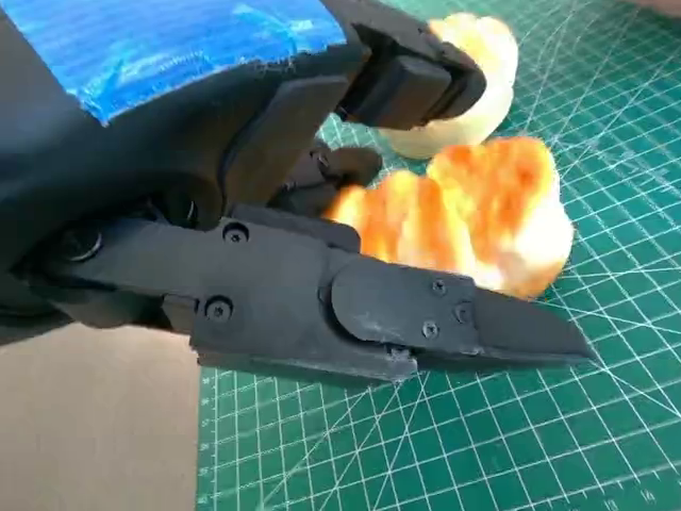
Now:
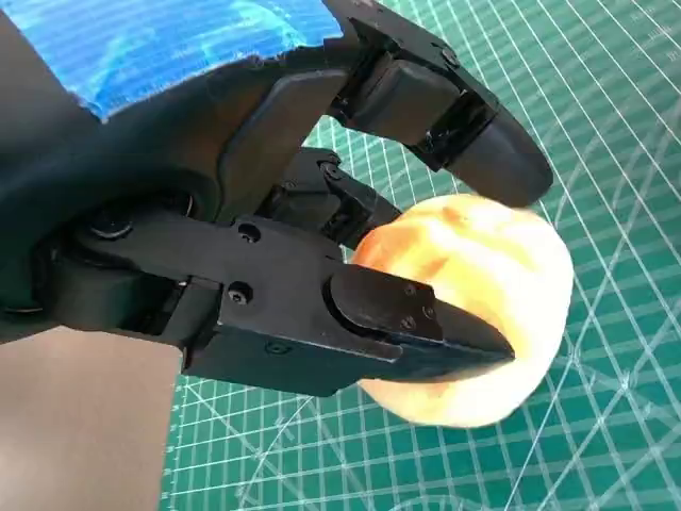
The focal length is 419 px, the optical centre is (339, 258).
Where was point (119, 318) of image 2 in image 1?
on the gripper
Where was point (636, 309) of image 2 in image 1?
[556, 107]
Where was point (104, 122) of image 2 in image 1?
on the gripper
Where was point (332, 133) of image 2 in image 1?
hidden
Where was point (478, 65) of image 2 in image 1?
[439, 17]
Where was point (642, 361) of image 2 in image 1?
[562, 127]
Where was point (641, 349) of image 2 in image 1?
[561, 123]
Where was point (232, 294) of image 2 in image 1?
on the gripper
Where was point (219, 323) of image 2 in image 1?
on the gripper
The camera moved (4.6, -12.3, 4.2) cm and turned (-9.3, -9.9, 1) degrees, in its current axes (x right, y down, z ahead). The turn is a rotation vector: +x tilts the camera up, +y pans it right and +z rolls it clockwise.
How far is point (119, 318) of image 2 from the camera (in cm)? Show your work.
Match in image 1: it moves with the camera, so can't triangulate
Depth ≈ 6.6 cm
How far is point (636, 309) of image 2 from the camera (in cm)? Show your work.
Match in image 1: (556, 107)
Lens distortion: small
Corrected for the turn = (556, 107) rotated by (9.3, 9.9, -1) degrees = (678, -6)
Disparity in y = -6 - 309 = -315 px
Pixels from centre = -6 - 258 = -264 px
Depth = (focal length * move down - pixels from centre * move ahead) / disparity = (419 * (-12.3) - (-264) * 4.2) / (-315) = (-5153.7 - (-1108.8)) / (-315) = -4044.9 / (-315) = 12.8 cm
